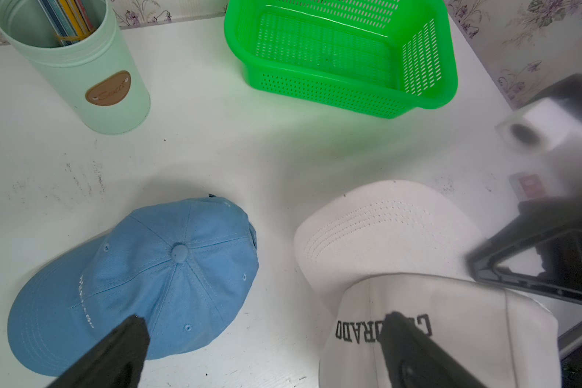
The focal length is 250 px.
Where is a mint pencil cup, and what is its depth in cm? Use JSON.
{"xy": [90, 71], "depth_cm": 27.2}
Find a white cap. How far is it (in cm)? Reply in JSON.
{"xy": [386, 242], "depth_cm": 19.6}
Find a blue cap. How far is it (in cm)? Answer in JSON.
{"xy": [171, 269], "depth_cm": 23.2}
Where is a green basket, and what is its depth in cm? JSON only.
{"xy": [340, 37], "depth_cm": 51.4}
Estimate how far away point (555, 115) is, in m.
0.17
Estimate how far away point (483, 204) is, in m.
0.45
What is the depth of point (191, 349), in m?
0.26
